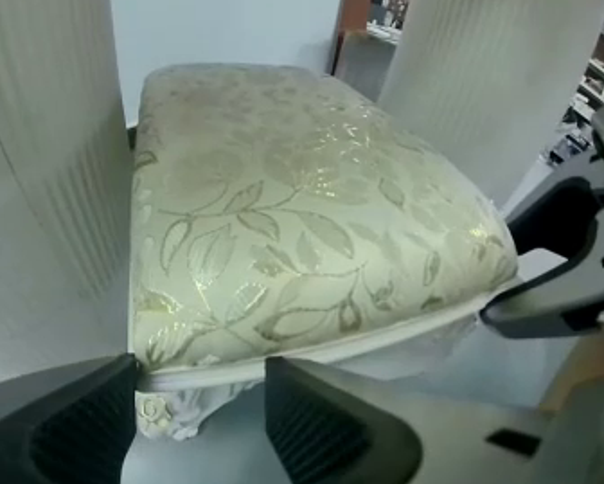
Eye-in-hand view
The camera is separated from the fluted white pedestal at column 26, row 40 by 0.070m.
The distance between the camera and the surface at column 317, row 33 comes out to 1.305m.
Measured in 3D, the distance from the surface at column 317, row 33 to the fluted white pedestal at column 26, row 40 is 1.617m.
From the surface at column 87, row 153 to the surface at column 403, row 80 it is 0.424m.
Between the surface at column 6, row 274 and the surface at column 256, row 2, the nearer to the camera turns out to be the surface at column 6, row 274.
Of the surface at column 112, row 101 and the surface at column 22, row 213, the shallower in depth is the surface at column 22, row 213.
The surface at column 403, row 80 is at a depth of 0.382m.
